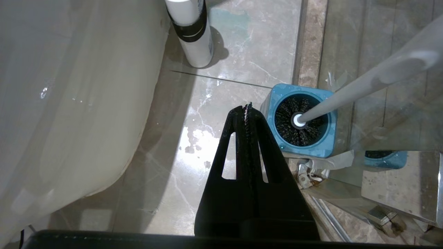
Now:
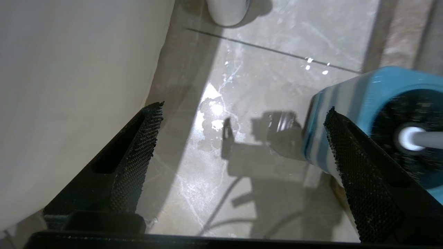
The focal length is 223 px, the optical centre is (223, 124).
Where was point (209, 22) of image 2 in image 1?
[187, 66]
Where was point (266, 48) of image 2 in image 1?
[227, 80]
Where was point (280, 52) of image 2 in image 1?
[236, 81]
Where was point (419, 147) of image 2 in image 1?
[302, 124]
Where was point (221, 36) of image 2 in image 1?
[196, 74]
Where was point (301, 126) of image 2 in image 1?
hidden
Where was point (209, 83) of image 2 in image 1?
[190, 106]
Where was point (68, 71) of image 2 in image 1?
[107, 99]
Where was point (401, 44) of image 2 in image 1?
[308, 72]
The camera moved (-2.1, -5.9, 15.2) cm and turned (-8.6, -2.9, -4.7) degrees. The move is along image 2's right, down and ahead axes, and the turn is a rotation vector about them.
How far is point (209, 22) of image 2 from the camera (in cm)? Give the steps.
Match in image 1: (187, 66)
Lens distortion: small
Without the rotation = (187, 66) rotated by (8.6, 2.9, 4.7) degrees = (203, 27)
Parallax in x = 203 - 209 = -6 px, too small to triangulate
Depth ≈ 36.3 cm
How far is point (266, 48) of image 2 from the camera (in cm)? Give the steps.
Match in image 1: (227, 80)
Lens distortion: small
Without the rotation = (227, 80) rotated by (8.6, 2.9, 4.7) degrees = (244, 45)
Parallax in x = 244 - 266 = -22 px
Pixels from centre = 244 - 223 = 21 px
Depth = (focal length × move right - pixels from centre × move ahead) / parallax = (223 × (-2.1) - 21 × 15.2) / (-22) = (-468.3 - 319.2) / (-22) = -787.5 / (-22) = 35.8 cm
